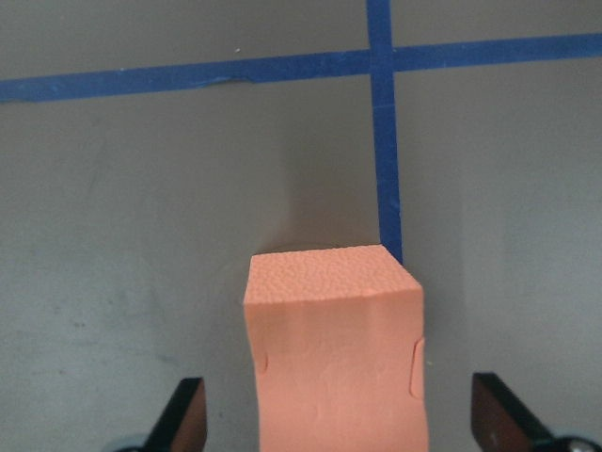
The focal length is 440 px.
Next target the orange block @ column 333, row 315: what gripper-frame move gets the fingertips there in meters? left by 0.002, up by 0.031 and back by 0.017
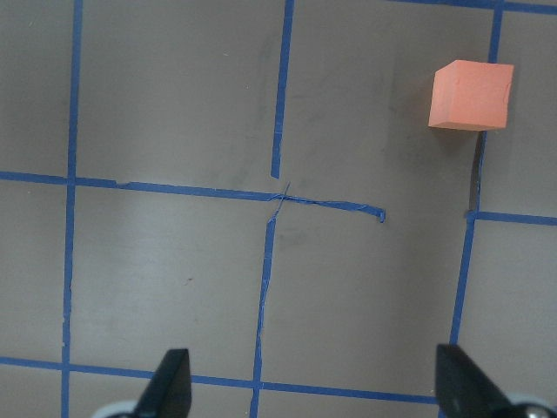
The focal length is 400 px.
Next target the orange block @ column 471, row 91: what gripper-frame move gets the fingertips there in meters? right by 0.179, up by 0.152 and forward by 0.267
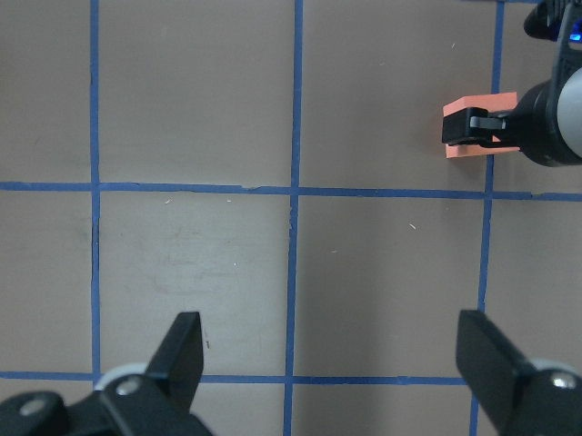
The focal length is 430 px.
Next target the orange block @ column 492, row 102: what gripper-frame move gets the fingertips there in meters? right by 0.189, up by 0.097 and forward by 0.327
